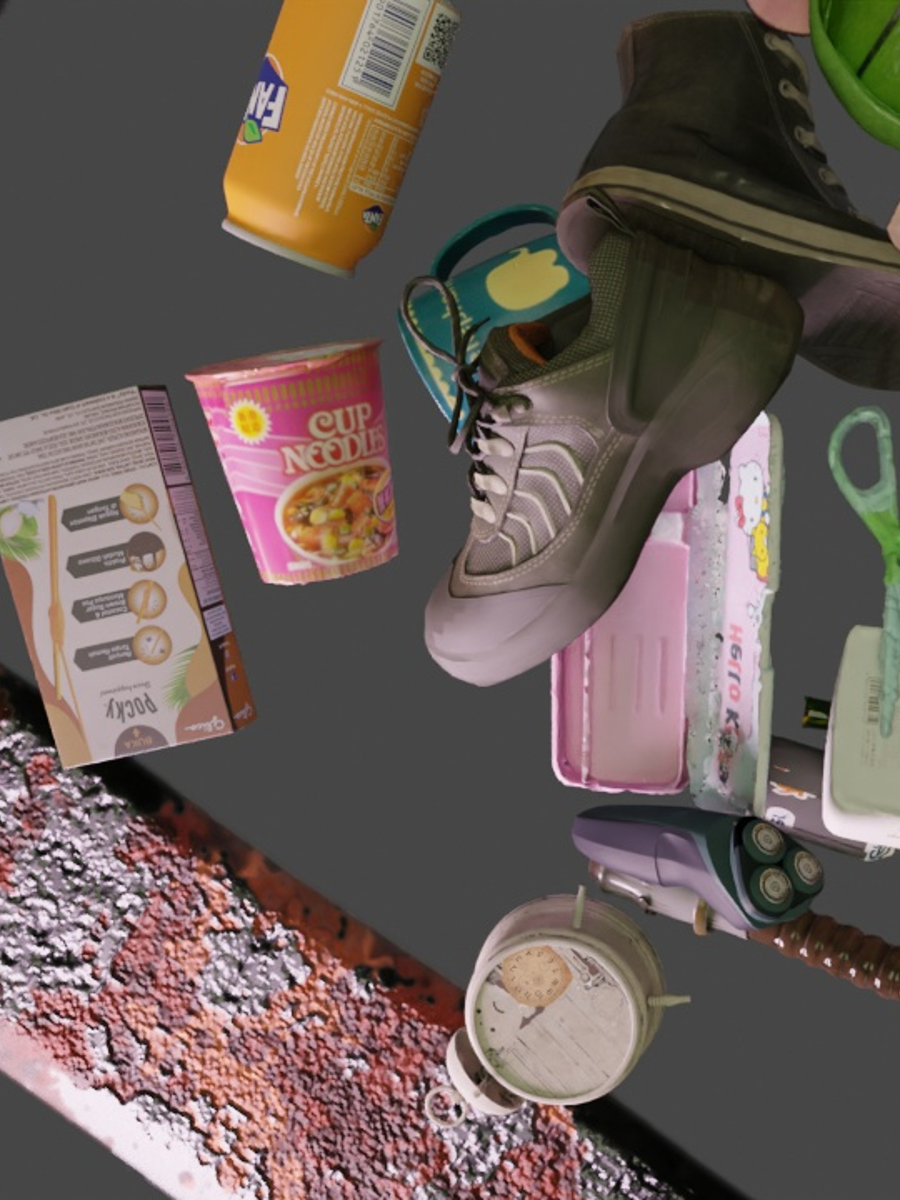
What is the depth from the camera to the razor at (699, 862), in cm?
72.1
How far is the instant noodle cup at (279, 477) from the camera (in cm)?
76.3
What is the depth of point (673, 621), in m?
0.720
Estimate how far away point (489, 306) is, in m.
0.701
